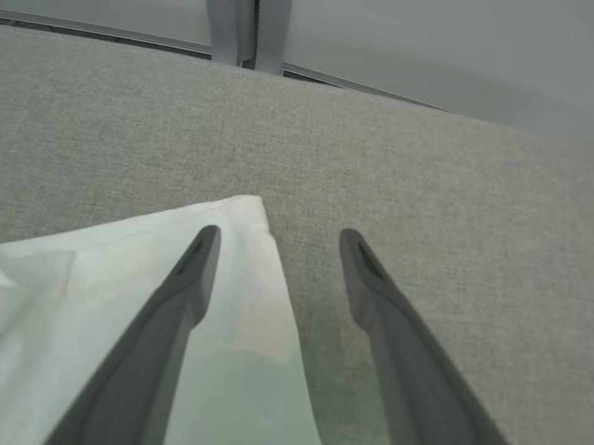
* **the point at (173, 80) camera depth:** 17 centimetres
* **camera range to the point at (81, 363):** 11 centimetres
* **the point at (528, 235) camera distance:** 18 centimetres
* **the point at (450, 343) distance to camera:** 15 centimetres
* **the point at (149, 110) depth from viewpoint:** 16 centimetres
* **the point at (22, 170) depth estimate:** 13 centimetres
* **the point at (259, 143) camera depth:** 16 centimetres
